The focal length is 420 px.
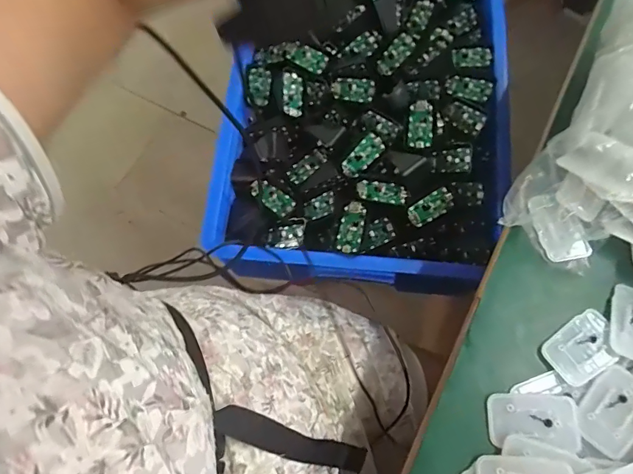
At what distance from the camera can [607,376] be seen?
0.36 m

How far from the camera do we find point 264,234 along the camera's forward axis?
0.58 m

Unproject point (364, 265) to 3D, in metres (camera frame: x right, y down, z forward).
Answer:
(0.061, 0.036, 0.538)

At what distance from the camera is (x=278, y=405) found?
1.250 ft

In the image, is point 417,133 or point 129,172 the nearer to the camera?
point 417,133

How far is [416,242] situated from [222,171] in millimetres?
280

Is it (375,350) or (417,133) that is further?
(417,133)

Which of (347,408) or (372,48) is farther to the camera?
(372,48)

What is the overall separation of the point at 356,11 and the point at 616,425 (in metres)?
0.61

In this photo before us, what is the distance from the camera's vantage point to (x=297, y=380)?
43.1cm

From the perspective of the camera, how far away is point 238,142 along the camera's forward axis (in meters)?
0.60

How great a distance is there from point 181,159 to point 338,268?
2.660 ft

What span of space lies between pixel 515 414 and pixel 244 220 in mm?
383

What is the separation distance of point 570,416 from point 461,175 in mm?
317

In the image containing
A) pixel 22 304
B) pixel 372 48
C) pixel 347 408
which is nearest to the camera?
pixel 22 304

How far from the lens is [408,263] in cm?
52.9

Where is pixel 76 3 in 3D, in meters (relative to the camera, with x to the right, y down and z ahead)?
(-0.131, -0.128, 0.234)

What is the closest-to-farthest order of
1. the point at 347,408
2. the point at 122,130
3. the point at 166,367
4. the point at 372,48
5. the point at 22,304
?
the point at 22,304
the point at 166,367
the point at 347,408
the point at 372,48
the point at 122,130

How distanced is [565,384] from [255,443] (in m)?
0.27

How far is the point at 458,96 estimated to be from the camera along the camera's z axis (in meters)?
0.60

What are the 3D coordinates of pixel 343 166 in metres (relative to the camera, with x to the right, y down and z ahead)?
(0.036, -0.094, 0.559)

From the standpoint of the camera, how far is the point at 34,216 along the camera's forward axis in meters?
0.19

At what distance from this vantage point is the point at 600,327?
373 millimetres
